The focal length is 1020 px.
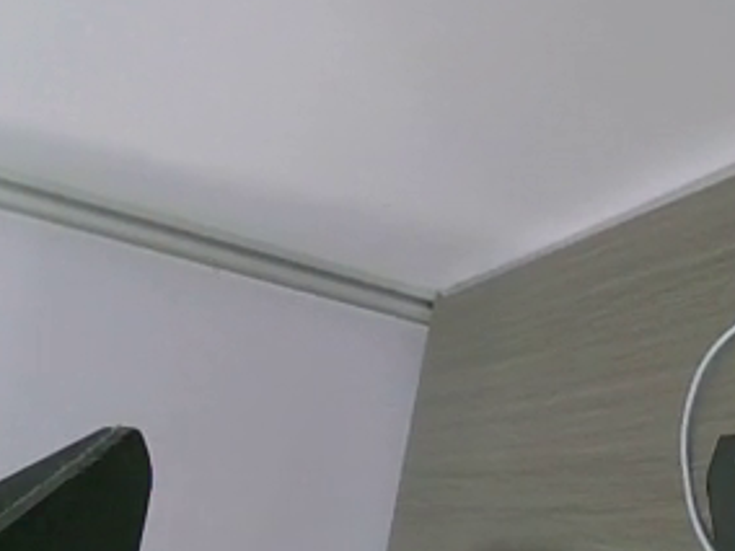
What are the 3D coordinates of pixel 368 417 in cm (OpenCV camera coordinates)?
(0.2, 13.5, 95.7)

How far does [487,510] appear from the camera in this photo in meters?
0.719

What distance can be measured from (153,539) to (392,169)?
415 millimetres

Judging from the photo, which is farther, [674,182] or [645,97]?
[674,182]

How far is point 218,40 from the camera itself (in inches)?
21.60

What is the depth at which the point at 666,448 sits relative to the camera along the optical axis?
532mm

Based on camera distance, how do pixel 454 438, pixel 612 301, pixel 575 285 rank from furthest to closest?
1. pixel 454 438
2. pixel 575 285
3. pixel 612 301

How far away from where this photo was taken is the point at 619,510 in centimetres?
55.9

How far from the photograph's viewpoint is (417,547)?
823mm

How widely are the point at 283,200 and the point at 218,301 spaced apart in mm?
184

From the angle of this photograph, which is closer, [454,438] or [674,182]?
[674,182]

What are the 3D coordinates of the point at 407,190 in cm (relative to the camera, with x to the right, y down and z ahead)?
(2.9, -5.8, 70.6)

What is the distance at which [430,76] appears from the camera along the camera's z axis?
1.758ft

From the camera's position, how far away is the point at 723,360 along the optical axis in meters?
0.506

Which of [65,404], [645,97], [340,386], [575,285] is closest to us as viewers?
[645,97]

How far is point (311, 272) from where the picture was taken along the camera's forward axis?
3.093 ft

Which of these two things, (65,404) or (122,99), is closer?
(122,99)

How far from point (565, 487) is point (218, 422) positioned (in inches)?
15.24

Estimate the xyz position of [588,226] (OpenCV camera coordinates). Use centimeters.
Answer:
(15.3, -3.4, 69.2)

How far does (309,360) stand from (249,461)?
4.23 inches

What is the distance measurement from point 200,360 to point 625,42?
0.558 metres

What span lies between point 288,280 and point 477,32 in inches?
19.35

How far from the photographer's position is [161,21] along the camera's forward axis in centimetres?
54.3
